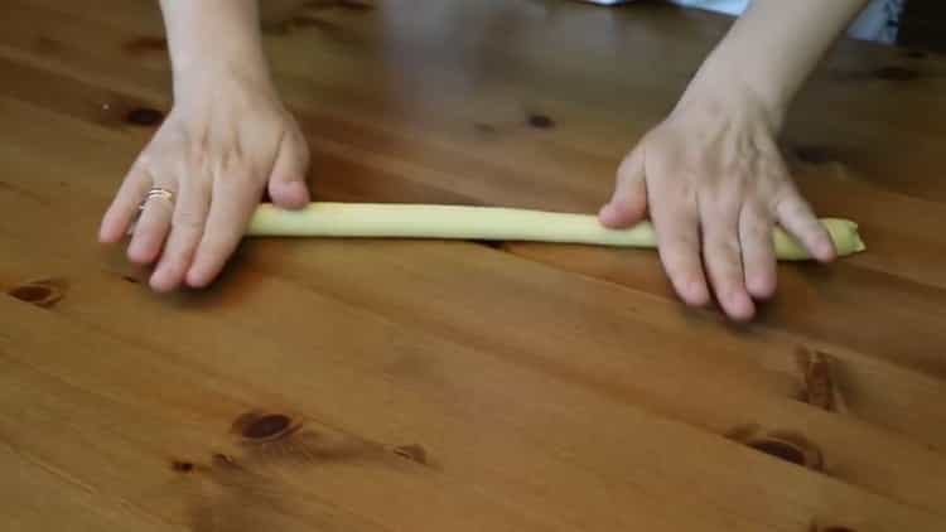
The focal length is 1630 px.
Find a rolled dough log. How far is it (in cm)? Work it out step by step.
Position in the image: (493, 227)
Edge pixels: (256, 217), (862, 242)
Size in pixels = √((862 - 256)² + (242 - 217)²) = 607 px
Actual size ≈ 47.0 cm
Distance = focal length × actual size / size in pixels = 1630 × 47.0 / 607 = 126.2 cm
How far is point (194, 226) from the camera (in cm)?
124.8
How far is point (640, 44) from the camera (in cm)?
158.4
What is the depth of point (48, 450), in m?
1.083
